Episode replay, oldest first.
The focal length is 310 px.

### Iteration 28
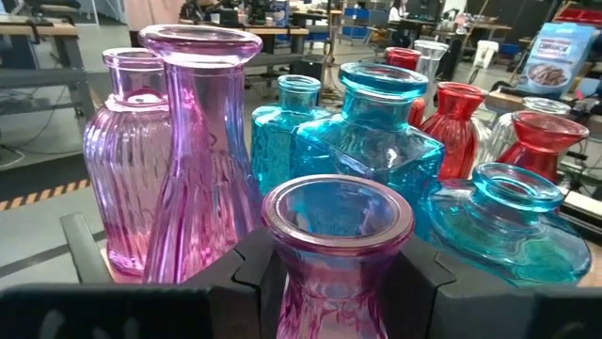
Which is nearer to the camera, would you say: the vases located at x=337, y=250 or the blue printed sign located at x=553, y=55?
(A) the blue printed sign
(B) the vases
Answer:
B

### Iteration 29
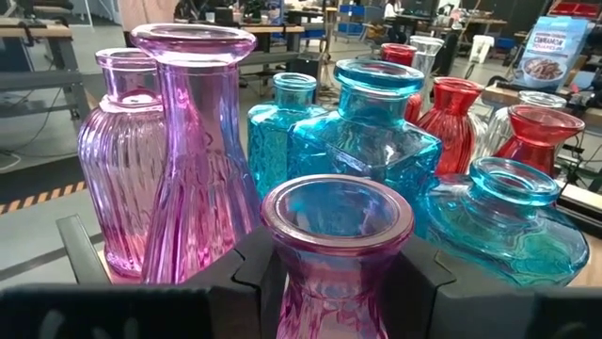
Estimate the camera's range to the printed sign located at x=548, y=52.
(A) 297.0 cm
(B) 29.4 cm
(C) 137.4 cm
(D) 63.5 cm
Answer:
C
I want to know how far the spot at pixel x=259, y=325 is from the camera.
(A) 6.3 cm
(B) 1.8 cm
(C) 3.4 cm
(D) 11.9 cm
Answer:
A
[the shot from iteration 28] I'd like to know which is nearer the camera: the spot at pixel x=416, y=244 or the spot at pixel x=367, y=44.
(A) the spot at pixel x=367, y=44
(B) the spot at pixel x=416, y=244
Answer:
B
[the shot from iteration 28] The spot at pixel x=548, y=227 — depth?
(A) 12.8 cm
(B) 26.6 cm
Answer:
A
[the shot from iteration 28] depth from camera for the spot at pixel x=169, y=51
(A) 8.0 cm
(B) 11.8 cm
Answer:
A
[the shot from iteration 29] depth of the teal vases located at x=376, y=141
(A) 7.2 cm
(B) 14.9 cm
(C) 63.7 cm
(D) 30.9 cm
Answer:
B
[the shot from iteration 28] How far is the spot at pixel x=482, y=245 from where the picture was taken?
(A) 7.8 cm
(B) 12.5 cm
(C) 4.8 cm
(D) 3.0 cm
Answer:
B
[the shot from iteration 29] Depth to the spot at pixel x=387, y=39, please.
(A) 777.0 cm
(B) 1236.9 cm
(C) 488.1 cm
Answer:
C
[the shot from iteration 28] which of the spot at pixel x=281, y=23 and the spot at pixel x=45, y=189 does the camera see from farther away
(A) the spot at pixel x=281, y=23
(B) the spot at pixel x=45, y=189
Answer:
A
